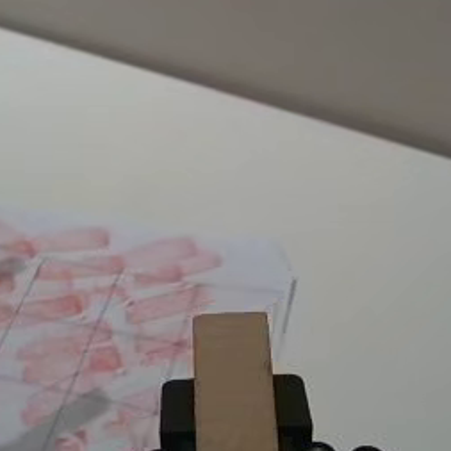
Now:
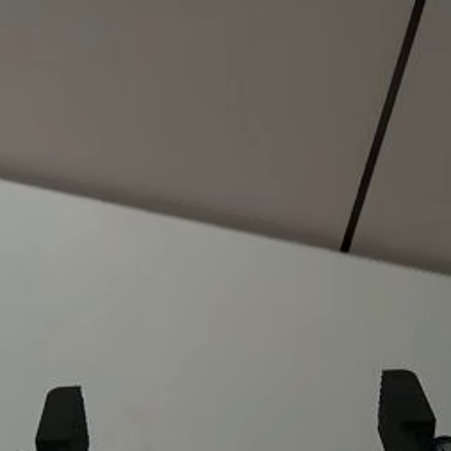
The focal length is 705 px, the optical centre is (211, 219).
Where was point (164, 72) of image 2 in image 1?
out of view
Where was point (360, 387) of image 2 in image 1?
out of view
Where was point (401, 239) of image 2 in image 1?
out of view
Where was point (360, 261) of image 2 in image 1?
out of view
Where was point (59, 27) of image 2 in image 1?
out of view
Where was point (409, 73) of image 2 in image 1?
out of view
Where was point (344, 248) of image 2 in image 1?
out of view
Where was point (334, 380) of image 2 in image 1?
out of view
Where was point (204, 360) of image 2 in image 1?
out of view
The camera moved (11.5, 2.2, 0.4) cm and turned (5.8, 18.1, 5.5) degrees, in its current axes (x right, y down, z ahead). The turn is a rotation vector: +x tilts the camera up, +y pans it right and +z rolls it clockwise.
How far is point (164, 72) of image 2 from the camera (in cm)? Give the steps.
Same point in image 1: out of view, so can't triangulate
Depth by eye ≈ 32.8 cm
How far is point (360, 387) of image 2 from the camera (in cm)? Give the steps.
Same point in image 1: out of view, so can't triangulate
Depth by eye ≈ 30.9 cm
